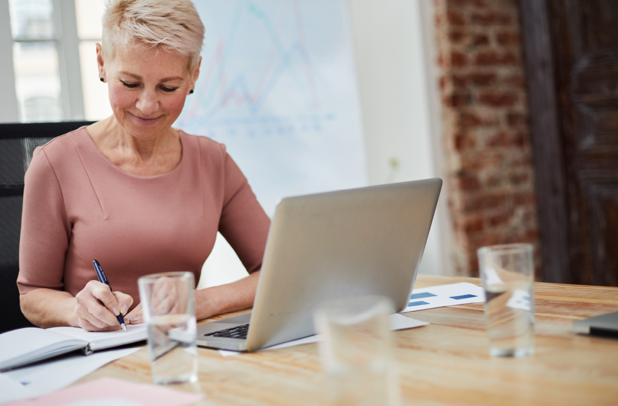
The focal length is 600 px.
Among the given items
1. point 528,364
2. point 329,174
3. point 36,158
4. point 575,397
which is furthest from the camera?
point 329,174

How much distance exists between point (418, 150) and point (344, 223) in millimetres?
1920

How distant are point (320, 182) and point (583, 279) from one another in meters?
1.28

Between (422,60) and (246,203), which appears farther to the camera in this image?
(422,60)

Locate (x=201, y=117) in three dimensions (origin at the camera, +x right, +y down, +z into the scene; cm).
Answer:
(-41, -32, 226)

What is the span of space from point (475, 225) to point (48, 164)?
75.3 inches

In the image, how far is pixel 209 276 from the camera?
89.8 inches

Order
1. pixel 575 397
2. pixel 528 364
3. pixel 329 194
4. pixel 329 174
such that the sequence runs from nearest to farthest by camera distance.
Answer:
pixel 575 397, pixel 528 364, pixel 329 194, pixel 329 174

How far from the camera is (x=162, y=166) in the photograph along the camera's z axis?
4.66 ft

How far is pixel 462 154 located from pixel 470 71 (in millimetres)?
380

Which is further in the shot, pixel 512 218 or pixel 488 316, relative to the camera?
pixel 512 218

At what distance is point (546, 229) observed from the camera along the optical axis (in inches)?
111

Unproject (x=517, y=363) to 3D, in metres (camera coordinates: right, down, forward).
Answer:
(0.25, 0.19, 0.70)

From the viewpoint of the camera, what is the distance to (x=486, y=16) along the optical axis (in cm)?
274

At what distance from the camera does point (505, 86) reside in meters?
2.78

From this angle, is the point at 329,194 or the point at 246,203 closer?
the point at 329,194

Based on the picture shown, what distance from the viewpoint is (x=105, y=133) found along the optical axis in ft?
4.61

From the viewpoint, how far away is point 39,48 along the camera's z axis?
2.09m

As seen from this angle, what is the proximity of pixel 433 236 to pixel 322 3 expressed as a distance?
113cm

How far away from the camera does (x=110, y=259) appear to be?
130 cm

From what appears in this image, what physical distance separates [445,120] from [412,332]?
6.24 ft

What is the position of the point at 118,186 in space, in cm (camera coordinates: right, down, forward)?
(-43, -4, 134)

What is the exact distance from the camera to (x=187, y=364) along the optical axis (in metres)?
0.74
